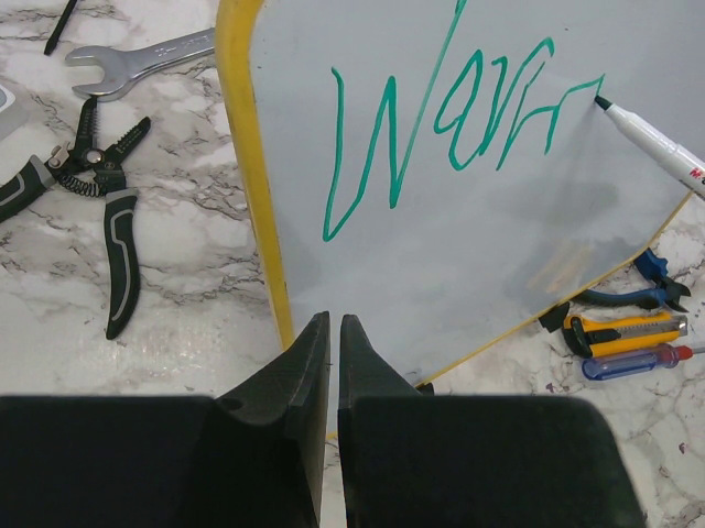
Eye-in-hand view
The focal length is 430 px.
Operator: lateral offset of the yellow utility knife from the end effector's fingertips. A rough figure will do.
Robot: 0.21 m to the right
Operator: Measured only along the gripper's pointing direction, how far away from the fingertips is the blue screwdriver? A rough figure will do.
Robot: 0.09 m
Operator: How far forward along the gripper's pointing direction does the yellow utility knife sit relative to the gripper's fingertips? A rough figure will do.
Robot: 0.11 m
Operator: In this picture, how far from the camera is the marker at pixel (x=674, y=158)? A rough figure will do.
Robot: 0.16 m
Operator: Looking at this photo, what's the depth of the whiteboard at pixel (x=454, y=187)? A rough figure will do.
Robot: 0.16 m
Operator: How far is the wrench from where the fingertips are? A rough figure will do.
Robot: 0.30 m
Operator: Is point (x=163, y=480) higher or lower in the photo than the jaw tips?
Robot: lower
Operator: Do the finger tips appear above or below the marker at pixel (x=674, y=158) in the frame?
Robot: below
